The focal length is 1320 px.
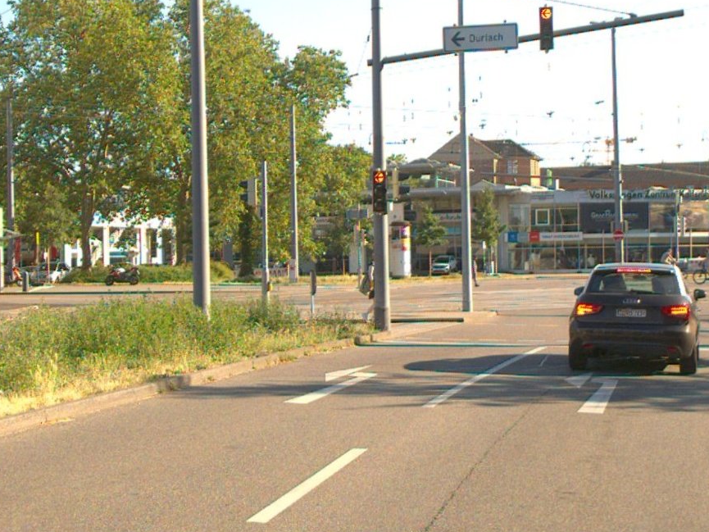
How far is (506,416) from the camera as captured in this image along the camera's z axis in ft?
40.9

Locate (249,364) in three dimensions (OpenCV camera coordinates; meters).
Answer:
(-1.37, 1.22, 17.19)

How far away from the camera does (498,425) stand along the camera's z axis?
12.0 metres

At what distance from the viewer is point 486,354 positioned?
66.2 ft

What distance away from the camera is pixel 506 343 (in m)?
23.3

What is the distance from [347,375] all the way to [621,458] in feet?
22.3

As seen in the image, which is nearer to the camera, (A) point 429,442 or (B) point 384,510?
(B) point 384,510

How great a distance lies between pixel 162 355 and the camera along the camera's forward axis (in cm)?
1869

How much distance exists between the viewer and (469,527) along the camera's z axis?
7.53 metres

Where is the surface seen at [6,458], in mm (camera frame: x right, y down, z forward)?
(-2581, 1363, 9733)

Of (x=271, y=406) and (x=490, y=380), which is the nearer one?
(x=271, y=406)

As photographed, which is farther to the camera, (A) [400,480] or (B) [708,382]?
(B) [708,382]

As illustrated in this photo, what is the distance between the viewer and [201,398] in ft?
45.1

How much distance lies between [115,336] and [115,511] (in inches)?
393

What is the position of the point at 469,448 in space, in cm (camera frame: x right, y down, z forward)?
(90, 138, 1058)

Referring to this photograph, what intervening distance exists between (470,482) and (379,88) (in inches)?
741

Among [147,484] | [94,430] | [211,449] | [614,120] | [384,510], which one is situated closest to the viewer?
[384,510]

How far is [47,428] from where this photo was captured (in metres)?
11.4

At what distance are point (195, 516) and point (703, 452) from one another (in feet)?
15.2

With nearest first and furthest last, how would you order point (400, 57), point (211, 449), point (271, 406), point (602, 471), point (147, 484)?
1. point (147, 484)
2. point (602, 471)
3. point (211, 449)
4. point (271, 406)
5. point (400, 57)

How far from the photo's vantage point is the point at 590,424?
12.2 m

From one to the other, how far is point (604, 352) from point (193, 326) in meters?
5.77

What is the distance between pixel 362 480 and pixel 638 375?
901 centimetres
